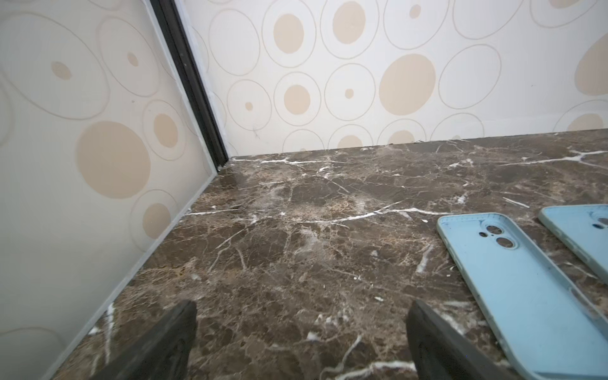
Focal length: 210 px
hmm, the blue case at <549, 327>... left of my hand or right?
Right
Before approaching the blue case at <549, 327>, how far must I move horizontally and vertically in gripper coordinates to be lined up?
192 mm to the right and 73 mm down
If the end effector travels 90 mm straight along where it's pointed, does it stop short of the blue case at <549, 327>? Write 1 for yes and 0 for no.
0
